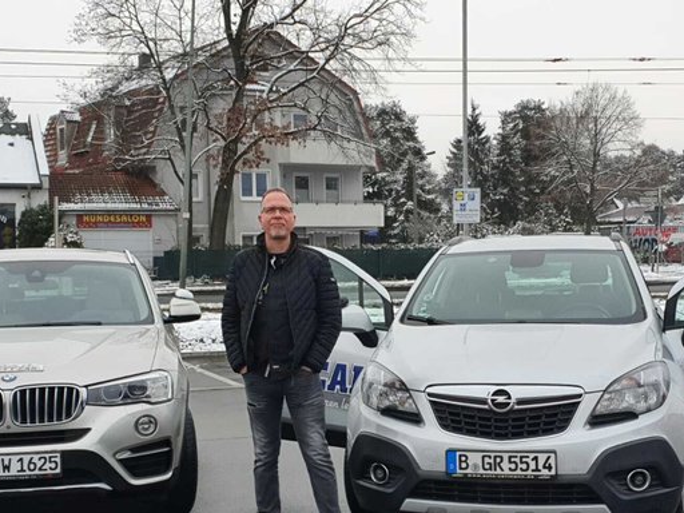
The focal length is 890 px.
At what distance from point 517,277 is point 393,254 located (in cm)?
3466

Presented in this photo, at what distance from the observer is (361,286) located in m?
6.55

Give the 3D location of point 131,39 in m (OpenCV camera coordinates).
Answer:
(-8.19, -8.45, 34.89)

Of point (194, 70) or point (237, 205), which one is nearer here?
point (194, 70)

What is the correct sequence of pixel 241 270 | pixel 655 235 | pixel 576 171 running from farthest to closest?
pixel 576 171 → pixel 655 235 → pixel 241 270

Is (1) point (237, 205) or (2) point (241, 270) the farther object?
(1) point (237, 205)

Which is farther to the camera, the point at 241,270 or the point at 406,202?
the point at 406,202

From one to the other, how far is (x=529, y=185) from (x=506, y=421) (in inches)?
2847

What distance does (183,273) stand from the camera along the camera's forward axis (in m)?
23.8

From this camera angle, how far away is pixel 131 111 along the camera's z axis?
4113 centimetres

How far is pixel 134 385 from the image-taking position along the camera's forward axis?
4969mm

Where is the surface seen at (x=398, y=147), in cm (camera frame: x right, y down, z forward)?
(481, -922, 7549)

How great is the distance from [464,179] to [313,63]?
1320cm

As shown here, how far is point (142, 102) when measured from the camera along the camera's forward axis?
40969 millimetres

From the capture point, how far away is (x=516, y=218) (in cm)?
7377

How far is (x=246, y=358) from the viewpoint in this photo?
472cm

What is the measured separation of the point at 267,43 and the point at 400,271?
11.7 meters

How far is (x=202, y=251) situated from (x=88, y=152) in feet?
42.8

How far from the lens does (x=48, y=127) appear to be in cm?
5430

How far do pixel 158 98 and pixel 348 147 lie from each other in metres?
8.73

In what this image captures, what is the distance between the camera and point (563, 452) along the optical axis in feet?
13.2

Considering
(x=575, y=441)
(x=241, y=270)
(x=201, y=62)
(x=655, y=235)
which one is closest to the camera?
(x=575, y=441)

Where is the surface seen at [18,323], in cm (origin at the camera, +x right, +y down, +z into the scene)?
(-214, 45, 595)
